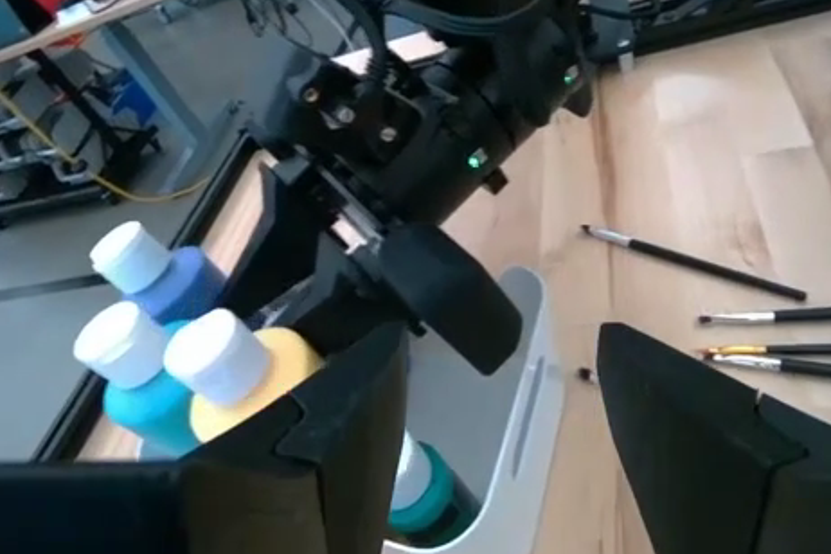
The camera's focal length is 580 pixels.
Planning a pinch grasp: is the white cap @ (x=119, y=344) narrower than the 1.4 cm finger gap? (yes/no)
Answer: No
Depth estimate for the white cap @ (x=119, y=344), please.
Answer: Approximately 0.214 m
